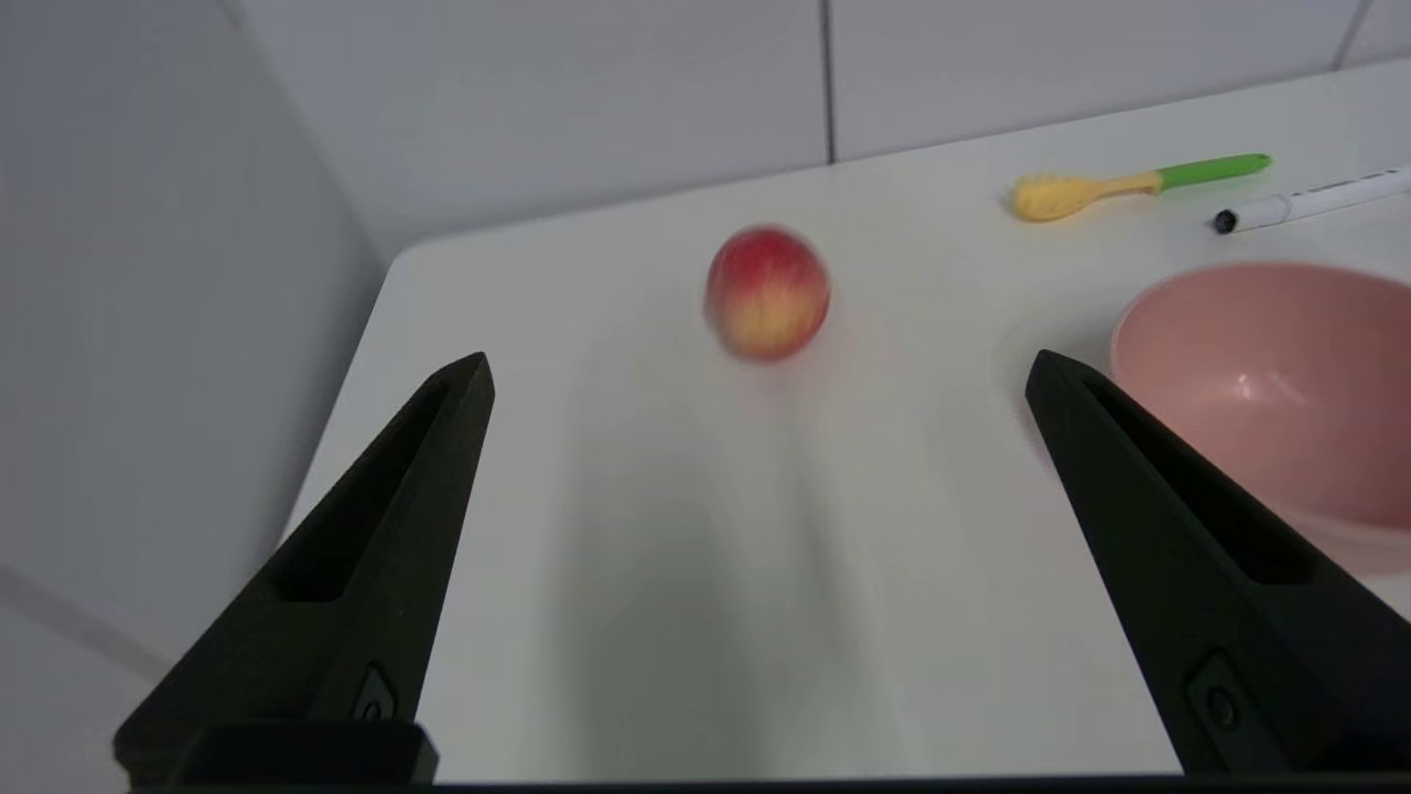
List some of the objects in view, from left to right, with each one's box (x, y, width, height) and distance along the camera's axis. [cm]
1. red apple: [707, 226, 123, 135]; 38.6 cm
2. yellow green brush: [1013, 153, 259, 69]; 47.9 cm
3. pink bowl: [1111, 262, 300, 310]; 33.1 cm
4. white marker pen: [1213, 165, 198, 70]; 43.8 cm

